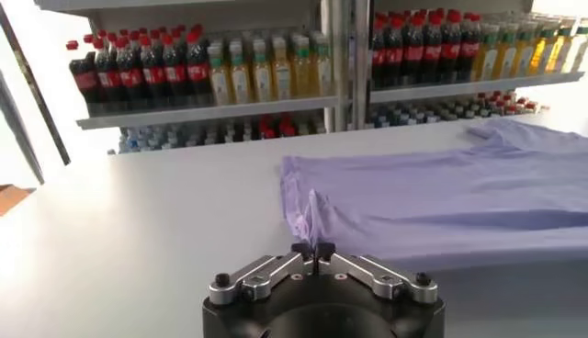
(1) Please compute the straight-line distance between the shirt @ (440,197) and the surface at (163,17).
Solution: 126.7 cm
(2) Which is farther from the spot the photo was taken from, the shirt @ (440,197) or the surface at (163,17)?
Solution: The surface at (163,17)
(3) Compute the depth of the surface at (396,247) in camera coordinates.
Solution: 28.3 cm
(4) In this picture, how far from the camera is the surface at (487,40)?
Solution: 107.8 cm
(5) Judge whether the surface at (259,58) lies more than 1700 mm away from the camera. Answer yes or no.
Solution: No
